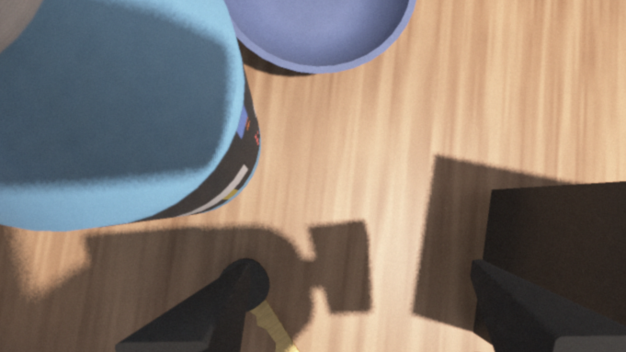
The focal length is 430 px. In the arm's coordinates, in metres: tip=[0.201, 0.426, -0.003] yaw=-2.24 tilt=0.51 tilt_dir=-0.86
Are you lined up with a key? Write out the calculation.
Key: at (265, 308)
Spot straight below the gripper: (335, 249)
Error right in the picture ≈ -0.030 m
Error up in the picture ≈ -0.023 m
Picture right, in the arm's axes = (cos(yaw), sin(yaw)) = (cos(-2.24), sin(-2.24)) = (-0.620, -0.784)
Picture up, in the arm's axes = (-sin(yaw), cos(yaw)) = (0.784, -0.620)
Move = error right × picture right + error up × picture up = -0.030 × (-0.620, -0.784) + (-0.023) × (0.784, -0.620) = (0.001, 0.038) m
Target = tip + move = (0.201, 0.426) + (0.001, 0.038) = (0.202, 0.464) m
Distance to move = √(0.001² + 0.038²) = 0.038 m
Lined up (within 0.02 m)? 0.038 ≥ 0.02, so no
